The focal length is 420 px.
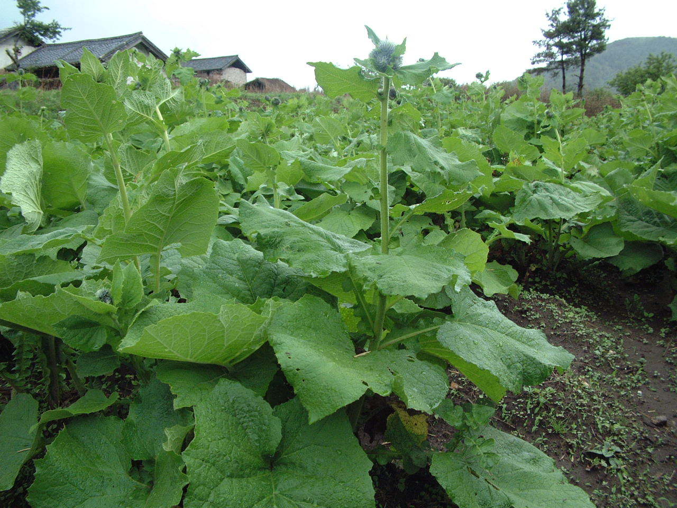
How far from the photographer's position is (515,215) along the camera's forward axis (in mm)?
2576

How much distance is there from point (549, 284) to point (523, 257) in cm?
26

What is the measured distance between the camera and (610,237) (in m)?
2.90

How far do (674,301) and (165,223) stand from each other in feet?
9.76

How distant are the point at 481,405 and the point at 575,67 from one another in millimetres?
58597

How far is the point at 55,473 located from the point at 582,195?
2983mm

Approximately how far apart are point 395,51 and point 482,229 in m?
2.32

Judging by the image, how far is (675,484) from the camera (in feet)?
5.16

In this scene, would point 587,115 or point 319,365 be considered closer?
point 319,365

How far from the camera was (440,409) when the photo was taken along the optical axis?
1377 millimetres

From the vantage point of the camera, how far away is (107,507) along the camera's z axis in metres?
1.03

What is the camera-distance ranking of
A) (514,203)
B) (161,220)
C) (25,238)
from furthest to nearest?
(514,203)
(25,238)
(161,220)

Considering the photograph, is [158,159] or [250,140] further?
[250,140]

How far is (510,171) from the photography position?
321 cm

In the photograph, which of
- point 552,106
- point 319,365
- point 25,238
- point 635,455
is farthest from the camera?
point 552,106

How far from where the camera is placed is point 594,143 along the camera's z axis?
444cm

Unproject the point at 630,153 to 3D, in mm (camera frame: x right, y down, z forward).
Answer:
(2844, -976, 4094)

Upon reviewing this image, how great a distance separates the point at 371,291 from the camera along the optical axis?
1.36 m

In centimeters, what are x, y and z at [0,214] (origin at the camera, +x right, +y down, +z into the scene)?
(-165, -19, 205)

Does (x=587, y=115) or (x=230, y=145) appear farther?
(x=587, y=115)

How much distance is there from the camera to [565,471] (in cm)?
161

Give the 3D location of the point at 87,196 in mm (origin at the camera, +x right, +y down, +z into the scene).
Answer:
(-1238, -282, 2070)

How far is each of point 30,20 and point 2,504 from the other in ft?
116
